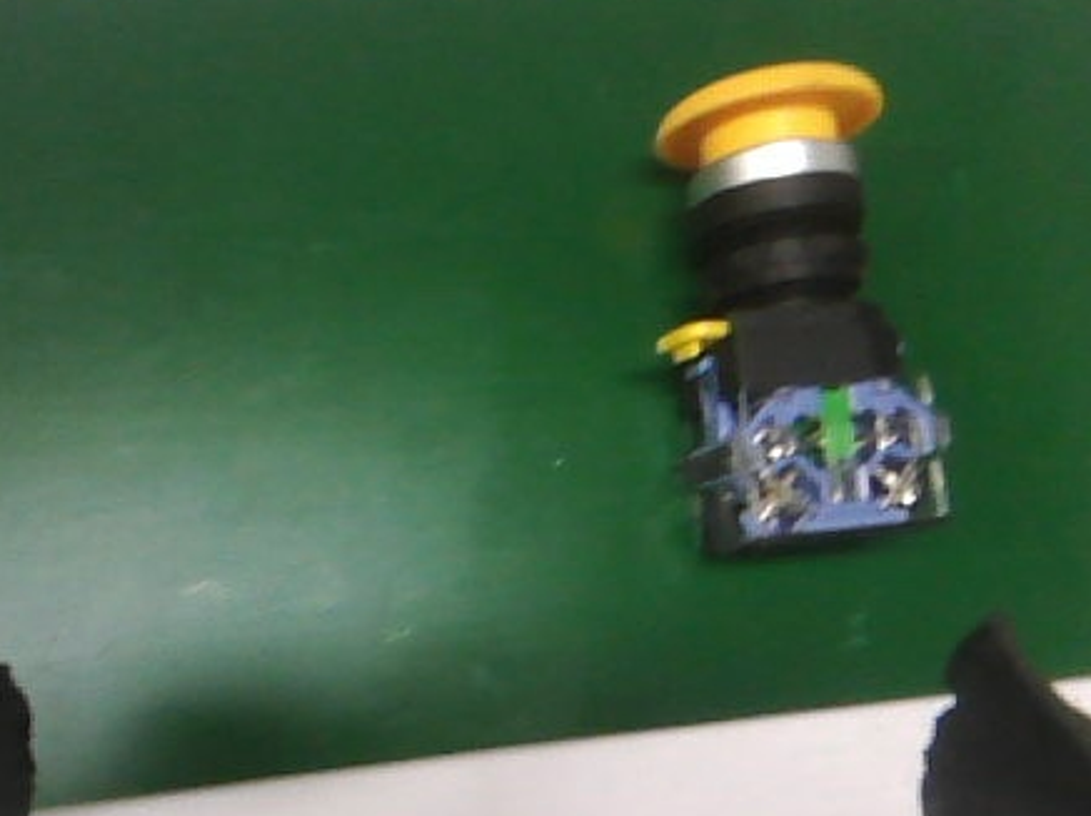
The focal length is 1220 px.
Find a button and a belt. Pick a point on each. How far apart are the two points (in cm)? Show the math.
Button: at (797, 338), depth ≈ 21.2 cm
Belt: at (198, 300), depth ≈ 21.7 cm
Gap in the image plane ≈ 10.5 cm
Depth gap = 21.7 − 21.2 = 0.5 cm
Distance = √(gap in the image plane² + depth gap²) = √(10.5² + 0.5²) = 10.5 cm
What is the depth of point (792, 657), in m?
0.223
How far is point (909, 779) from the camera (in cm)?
28.1
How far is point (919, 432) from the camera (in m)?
0.215
